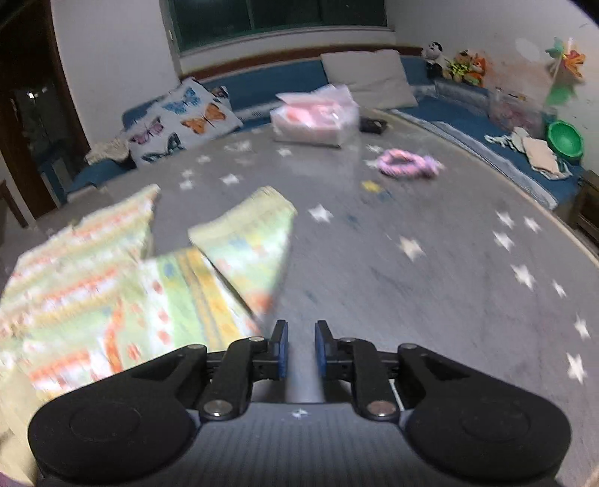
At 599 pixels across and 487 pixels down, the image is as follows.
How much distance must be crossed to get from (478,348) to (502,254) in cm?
10.4

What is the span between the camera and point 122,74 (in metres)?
1.266

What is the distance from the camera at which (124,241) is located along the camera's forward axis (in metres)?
0.290

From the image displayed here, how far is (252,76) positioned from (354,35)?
132.2 centimetres

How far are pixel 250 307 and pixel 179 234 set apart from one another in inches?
5.74

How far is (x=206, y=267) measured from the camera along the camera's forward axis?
0.223 m

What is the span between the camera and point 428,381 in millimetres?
64

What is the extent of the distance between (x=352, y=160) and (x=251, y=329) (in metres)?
0.272

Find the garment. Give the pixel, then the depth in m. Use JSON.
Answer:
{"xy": [157, 285], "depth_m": 0.219}

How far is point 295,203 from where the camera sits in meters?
0.293

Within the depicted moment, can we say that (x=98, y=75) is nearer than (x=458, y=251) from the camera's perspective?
No

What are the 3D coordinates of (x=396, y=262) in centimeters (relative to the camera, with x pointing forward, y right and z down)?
(21.4, 7.7, 0.2)

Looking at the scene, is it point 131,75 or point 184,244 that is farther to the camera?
point 131,75

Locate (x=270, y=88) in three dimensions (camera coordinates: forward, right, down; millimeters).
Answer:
(1568, -195, -1119)

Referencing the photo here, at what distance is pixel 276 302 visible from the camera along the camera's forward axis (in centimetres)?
20.1

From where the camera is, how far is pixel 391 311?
18.2 cm

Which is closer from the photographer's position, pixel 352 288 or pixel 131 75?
pixel 352 288

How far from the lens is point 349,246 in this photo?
0.234m
